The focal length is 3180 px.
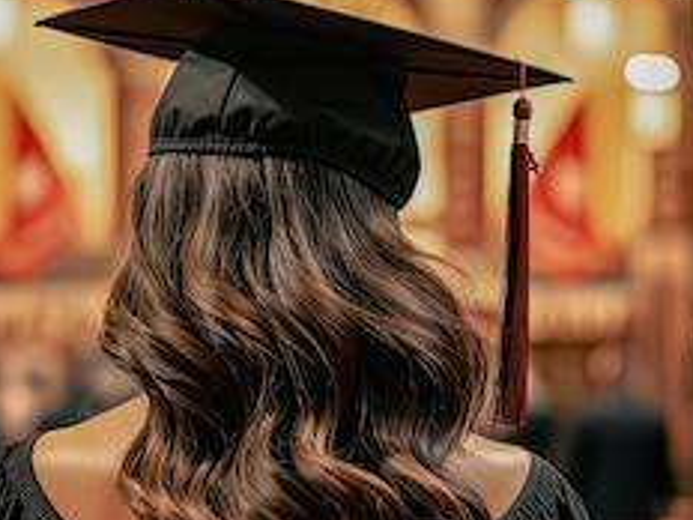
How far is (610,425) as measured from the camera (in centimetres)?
1627

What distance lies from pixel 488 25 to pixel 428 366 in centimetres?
2525

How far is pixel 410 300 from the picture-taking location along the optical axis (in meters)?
2.96

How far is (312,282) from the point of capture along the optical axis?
294 centimetres

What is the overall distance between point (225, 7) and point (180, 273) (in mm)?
331

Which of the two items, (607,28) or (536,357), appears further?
(536,357)

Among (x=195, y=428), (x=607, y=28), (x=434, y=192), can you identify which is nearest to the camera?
(x=195, y=428)

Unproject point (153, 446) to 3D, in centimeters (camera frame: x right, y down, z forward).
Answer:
(-18, 17, 294)

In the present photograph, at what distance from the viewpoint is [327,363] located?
2.91 metres

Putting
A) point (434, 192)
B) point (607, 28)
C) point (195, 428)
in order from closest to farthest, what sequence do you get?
point (195, 428)
point (607, 28)
point (434, 192)

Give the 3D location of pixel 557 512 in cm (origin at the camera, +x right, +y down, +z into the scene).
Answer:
(20, 24, 306)

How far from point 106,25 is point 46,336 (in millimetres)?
24553

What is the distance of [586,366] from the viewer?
28090 mm

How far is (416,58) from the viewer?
3.26m

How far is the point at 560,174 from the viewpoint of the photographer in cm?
2870

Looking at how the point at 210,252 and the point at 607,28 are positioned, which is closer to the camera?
the point at 210,252

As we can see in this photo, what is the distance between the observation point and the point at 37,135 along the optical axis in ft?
93.7

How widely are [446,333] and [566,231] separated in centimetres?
2588

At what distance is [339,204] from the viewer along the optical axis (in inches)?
120

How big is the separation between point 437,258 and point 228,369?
0.84 ft

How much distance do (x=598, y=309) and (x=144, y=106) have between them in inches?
174

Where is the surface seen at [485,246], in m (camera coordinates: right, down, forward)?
(1.25, -0.12, 28.54)

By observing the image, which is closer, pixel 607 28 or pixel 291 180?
pixel 291 180
